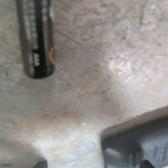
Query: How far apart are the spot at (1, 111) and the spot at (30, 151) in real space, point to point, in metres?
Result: Approx. 0.028 metres
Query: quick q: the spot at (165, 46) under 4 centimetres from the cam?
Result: No
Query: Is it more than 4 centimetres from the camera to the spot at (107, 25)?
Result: Yes
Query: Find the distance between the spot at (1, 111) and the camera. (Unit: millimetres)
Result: Approx. 71 millimetres
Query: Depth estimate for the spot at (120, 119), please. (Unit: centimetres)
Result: Approx. 9.1 centimetres
